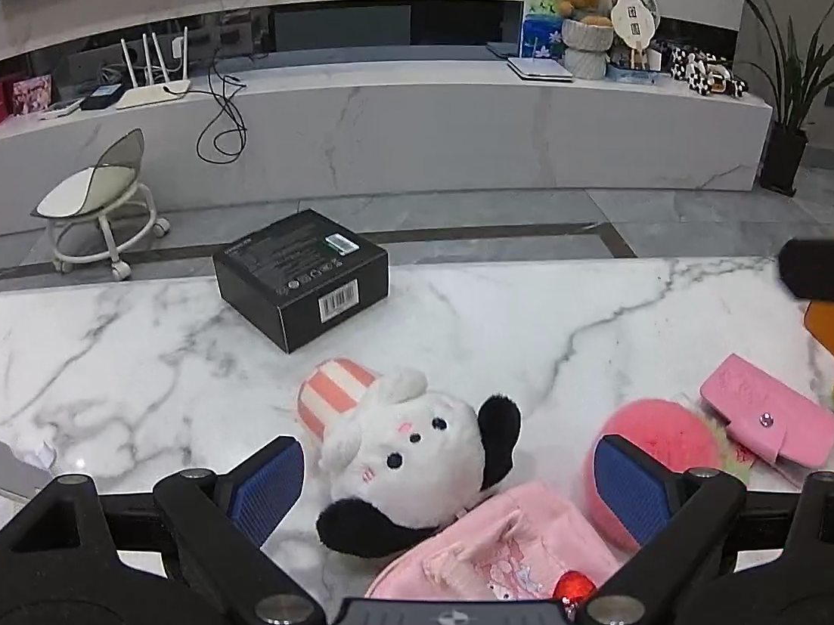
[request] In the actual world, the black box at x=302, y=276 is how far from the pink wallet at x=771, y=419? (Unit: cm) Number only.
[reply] 34.2
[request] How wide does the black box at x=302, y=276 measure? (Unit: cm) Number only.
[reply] 12.2
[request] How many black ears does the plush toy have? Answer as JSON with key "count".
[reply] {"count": 2}
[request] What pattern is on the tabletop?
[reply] The tabletop is white with grey marble veins.
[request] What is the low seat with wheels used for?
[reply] Sitting on
